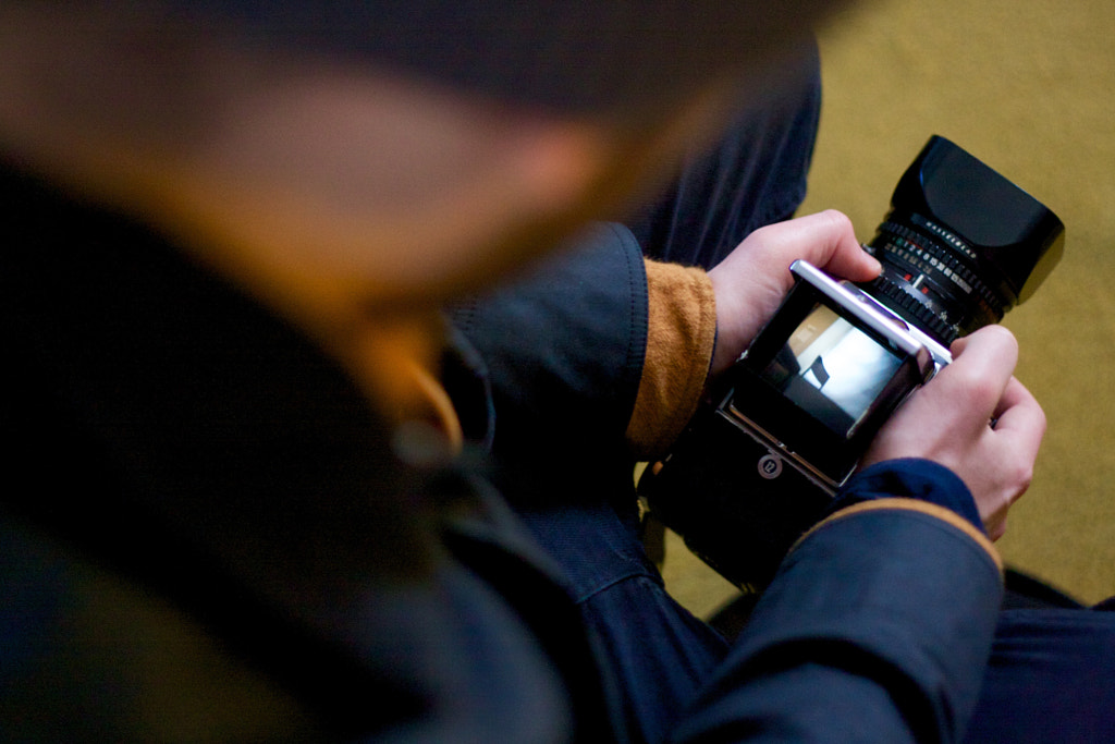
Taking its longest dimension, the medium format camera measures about 0.19 meters.
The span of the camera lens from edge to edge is 0.07 meters.
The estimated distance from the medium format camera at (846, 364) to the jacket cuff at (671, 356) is 0.07 meters.
